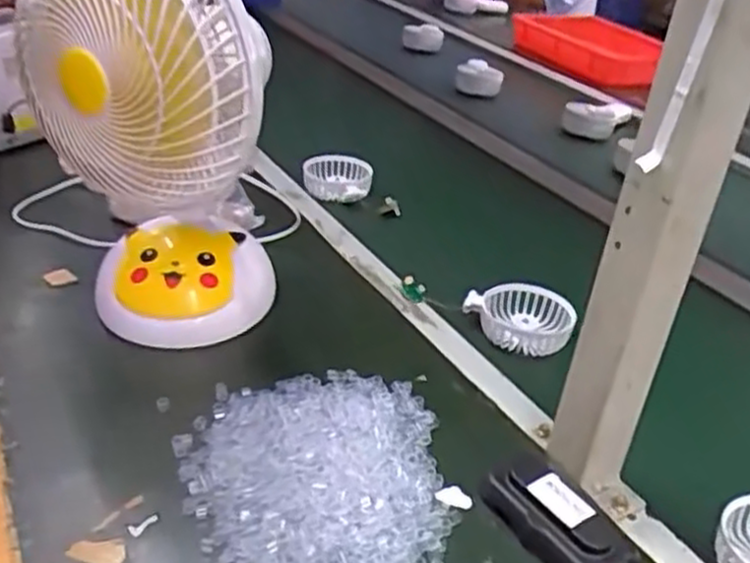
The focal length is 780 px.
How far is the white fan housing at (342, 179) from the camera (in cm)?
102.7
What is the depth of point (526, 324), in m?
0.764
